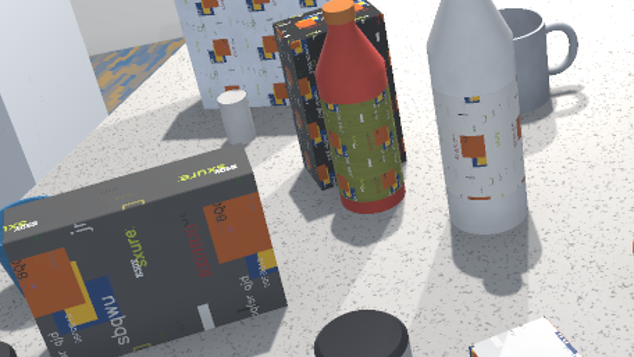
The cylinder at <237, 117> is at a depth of 119.0cm.
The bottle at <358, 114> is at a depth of 98.0cm.
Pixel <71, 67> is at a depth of 205.4cm.
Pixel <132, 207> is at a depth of 85.2cm.
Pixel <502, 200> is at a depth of 95.8cm.
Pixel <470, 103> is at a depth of 90.1cm.
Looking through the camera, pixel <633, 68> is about 119.0cm away.
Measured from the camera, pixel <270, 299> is 93.2cm away.
